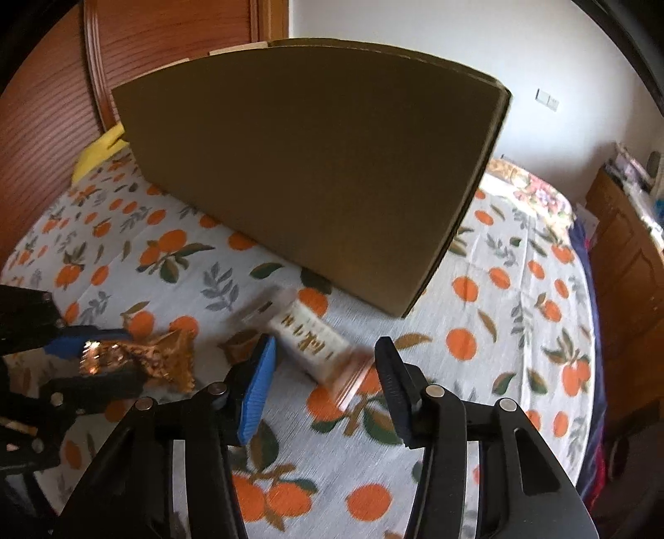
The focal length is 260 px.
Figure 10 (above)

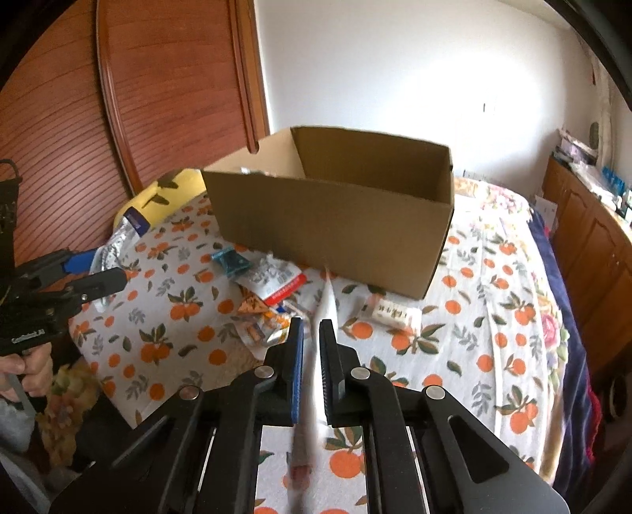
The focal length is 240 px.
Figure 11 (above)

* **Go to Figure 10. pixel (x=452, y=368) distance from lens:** 121 millimeters
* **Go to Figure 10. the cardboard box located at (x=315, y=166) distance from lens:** 93 millimeters
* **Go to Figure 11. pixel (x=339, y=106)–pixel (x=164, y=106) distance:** 1502 millimeters
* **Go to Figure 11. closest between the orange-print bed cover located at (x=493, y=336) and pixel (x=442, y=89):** The orange-print bed cover located at (x=493, y=336)
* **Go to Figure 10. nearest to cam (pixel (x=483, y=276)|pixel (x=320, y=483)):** Pixel (x=320, y=483)
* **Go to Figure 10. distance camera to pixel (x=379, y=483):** 86 millimeters
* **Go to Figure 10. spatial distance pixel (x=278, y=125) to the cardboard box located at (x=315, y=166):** 22 millimeters
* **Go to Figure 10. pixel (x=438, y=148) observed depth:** 63 millimeters
